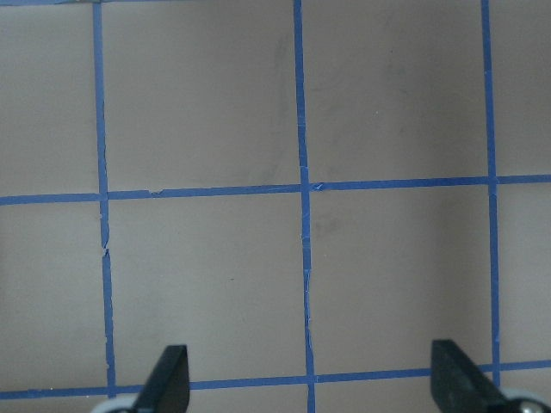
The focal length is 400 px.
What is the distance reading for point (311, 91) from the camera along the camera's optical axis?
48.6cm

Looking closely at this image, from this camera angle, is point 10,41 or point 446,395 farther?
point 10,41

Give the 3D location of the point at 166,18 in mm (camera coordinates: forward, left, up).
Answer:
(476, 131, 225)

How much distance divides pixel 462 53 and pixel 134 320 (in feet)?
1.70

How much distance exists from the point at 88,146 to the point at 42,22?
15.5 centimetres

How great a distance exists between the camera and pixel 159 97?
47.8cm

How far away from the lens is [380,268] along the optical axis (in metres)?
0.50

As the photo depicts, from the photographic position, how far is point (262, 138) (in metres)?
0.48

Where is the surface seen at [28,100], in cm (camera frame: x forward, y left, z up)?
(47.2, 29.3, 12.7)

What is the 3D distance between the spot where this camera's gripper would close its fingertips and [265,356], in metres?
0.36

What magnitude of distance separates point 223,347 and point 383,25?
43.9 cm

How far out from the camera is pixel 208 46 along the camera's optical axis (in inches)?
18.85

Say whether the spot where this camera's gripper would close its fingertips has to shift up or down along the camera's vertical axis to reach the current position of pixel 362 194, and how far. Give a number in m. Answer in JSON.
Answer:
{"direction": "up", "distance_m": 0.073}

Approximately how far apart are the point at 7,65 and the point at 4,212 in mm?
173

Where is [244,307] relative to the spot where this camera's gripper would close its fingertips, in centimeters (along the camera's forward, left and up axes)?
(33.0, 5.1, -6.5)

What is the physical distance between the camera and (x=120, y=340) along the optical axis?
485mm

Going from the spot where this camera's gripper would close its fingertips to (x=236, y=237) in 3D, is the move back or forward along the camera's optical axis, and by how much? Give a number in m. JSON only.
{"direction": "forward", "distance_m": 0.327}

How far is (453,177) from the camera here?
1.628 feet

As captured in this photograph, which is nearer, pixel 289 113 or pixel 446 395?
pixel 446 395

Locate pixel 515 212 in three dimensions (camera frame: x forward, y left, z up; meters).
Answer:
(0.501, -0.299, -0.006)

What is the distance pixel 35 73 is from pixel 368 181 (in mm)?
418

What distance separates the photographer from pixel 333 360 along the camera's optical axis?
0.50 metres

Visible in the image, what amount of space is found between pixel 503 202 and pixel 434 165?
0.327 ft

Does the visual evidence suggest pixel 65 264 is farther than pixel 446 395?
Yes

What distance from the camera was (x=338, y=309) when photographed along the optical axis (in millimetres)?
495
